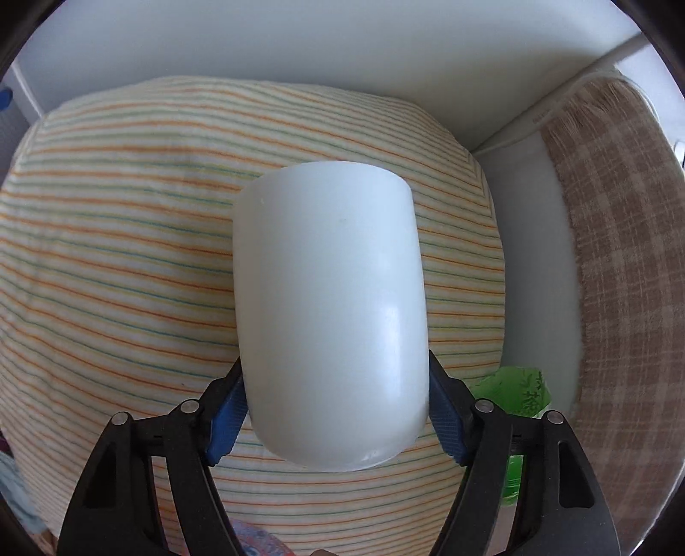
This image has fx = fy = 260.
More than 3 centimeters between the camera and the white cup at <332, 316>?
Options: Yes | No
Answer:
Yes
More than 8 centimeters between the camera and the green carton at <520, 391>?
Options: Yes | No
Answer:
Yes
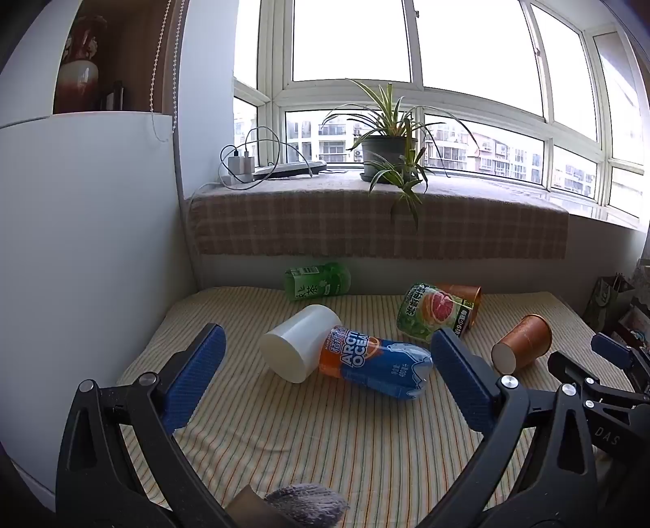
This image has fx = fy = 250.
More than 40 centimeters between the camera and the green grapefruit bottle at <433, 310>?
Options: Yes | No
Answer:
No
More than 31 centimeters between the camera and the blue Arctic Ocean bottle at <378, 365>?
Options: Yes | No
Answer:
No
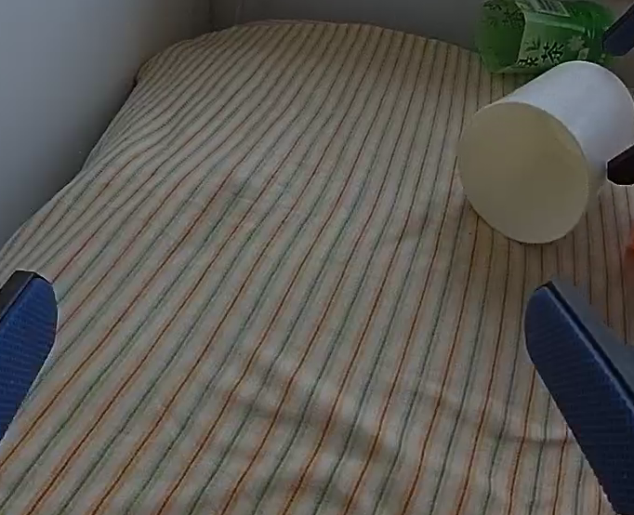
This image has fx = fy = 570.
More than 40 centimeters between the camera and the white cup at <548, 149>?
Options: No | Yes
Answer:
No
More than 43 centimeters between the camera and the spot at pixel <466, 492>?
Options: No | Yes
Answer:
No
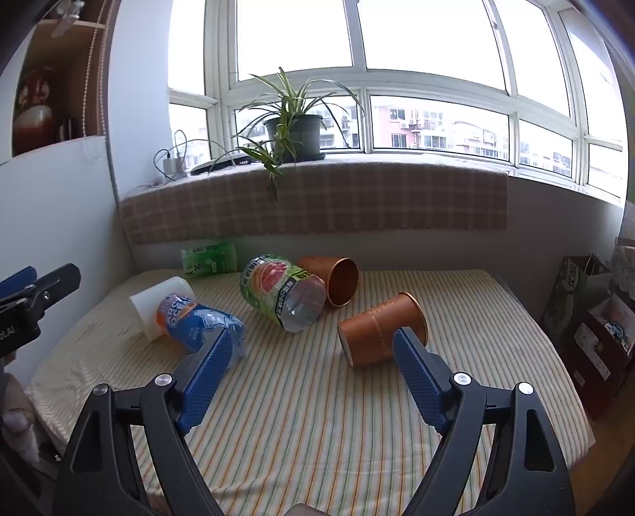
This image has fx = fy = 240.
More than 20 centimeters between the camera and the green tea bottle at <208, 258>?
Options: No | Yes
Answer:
Yes
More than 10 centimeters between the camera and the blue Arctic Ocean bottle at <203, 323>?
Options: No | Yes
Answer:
Yes
